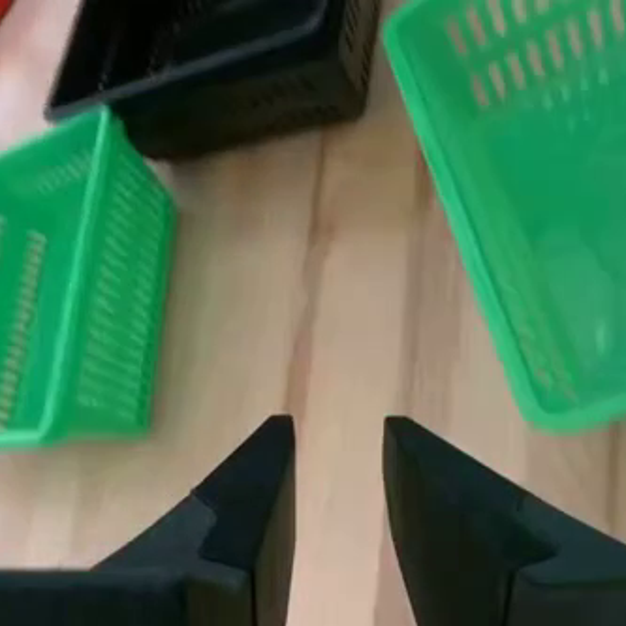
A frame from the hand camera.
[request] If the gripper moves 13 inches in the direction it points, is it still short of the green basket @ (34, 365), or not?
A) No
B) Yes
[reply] A) No
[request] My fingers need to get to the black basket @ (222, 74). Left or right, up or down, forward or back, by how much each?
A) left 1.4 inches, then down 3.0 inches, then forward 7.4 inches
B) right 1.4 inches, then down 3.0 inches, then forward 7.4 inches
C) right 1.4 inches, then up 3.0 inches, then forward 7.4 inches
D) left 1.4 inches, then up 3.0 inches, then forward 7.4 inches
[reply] D) left 1.4 inches, then up 3.0 inches, then forward 7.4 inches
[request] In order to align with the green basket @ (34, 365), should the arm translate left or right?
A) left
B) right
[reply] A) left
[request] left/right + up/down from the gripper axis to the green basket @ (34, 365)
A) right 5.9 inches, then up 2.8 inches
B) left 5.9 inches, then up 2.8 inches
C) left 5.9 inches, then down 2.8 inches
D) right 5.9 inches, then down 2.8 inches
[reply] C) left 5.9 inches, then down 2.8 inches
